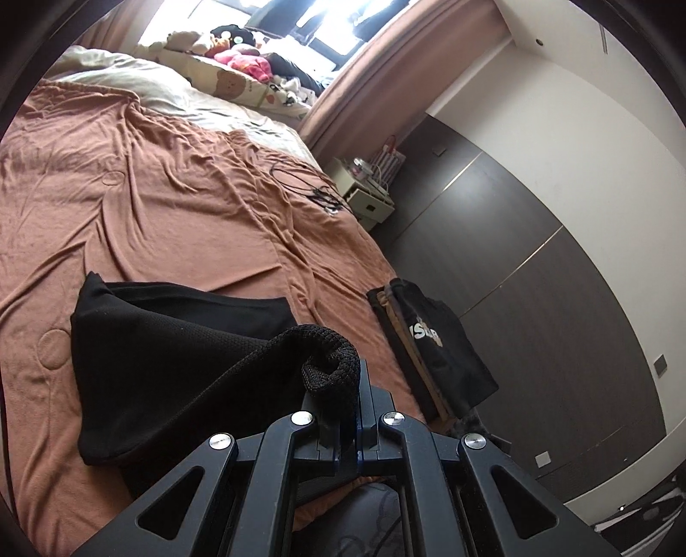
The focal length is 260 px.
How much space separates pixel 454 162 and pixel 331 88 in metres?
0.948

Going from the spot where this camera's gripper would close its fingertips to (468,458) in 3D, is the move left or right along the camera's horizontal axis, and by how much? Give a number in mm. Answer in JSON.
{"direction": "right", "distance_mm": 36}

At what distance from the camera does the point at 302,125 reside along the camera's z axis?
140.3 centimetres

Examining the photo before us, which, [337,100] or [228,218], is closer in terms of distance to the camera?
[228,218]

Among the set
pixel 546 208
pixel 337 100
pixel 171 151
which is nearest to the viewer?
pixel 171 151

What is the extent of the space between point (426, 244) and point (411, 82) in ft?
3.909

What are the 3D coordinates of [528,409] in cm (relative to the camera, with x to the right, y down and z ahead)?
(101.7, 62.0, 108.7)

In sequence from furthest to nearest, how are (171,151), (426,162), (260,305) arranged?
(426,162) → (171,151) → (260,305)

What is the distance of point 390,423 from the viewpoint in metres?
0.078

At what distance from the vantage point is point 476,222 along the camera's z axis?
140.7cm

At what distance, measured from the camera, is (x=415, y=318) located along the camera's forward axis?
0.574m

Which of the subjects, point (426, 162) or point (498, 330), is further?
point (426, 162)

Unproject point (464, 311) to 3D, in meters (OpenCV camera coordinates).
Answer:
(0.713, 0.087, 1.432)

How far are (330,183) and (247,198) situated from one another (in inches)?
21.45

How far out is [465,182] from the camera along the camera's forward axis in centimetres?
145.5

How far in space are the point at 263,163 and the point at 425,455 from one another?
3.032ft

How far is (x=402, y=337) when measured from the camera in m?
0.574

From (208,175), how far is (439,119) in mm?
1834

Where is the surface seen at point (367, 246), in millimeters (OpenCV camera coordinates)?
(77, -166, 844)

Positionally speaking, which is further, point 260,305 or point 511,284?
point 511,284

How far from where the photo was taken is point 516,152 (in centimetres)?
120.6

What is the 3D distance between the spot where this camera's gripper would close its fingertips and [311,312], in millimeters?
370

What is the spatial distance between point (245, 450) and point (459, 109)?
2.217 m

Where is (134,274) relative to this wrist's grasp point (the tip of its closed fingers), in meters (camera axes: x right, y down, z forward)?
(-0.312, -0.069, 0.168)

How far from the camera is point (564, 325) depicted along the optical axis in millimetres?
1007

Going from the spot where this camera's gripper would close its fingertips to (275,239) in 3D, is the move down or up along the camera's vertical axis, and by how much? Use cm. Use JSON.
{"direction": "up", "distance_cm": 16.9}

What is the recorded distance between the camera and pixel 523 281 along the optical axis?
119.8 cm
